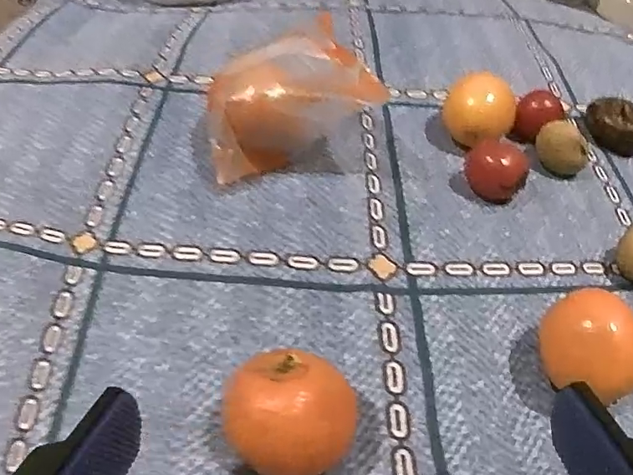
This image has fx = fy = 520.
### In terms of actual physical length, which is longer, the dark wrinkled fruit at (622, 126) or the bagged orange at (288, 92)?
The bagged orange

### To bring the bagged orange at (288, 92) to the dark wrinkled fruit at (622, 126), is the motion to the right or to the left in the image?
Right

